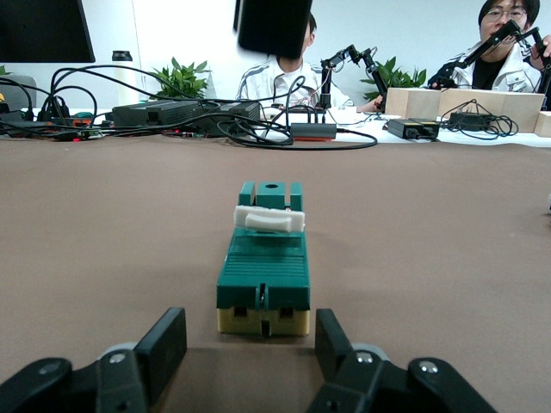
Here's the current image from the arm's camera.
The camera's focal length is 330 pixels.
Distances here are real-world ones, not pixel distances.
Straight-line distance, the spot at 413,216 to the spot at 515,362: 6.6 inches.
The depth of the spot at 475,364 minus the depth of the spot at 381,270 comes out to -2.8 inches.
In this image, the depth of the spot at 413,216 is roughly 11.9 inches.
